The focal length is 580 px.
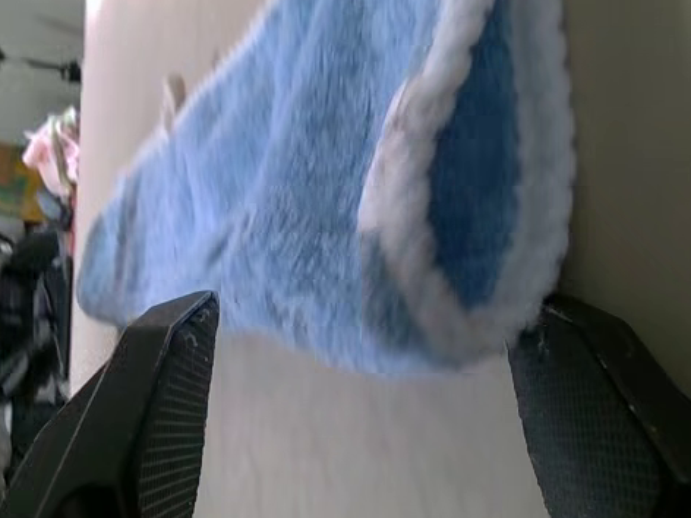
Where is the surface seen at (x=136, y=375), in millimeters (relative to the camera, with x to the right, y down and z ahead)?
(-25, 14, 68)

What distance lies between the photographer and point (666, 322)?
3.18 inches

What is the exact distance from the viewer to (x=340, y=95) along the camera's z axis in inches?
4.58

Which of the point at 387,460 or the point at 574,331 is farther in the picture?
the point at 387,460

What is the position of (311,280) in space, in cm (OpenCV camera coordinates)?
(-0.6, 0.4, 10.7)

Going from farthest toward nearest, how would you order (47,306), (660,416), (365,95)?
(47,306) → (365,95) → (660,416)

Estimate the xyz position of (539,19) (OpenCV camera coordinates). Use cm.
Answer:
(2.9, -3.6, 8.9)

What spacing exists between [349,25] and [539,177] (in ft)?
0.19

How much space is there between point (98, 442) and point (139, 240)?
9.31 inches

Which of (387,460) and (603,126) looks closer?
(603,126)

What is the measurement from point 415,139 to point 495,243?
1.9cm

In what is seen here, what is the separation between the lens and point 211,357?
9.1cm

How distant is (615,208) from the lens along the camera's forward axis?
8.5 cm

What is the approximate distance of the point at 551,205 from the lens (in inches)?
3.32

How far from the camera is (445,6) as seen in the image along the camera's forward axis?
0.09 metres

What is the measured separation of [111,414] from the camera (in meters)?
0.06

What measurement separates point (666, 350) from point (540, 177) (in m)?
0.03

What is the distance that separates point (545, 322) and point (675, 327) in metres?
0.02

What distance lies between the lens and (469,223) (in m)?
0.08

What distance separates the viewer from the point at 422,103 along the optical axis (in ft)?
0.27

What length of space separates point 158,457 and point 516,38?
76 millimetres

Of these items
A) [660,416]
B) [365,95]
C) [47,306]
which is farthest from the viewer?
[47,306]

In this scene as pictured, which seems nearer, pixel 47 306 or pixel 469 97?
pixel 469 97
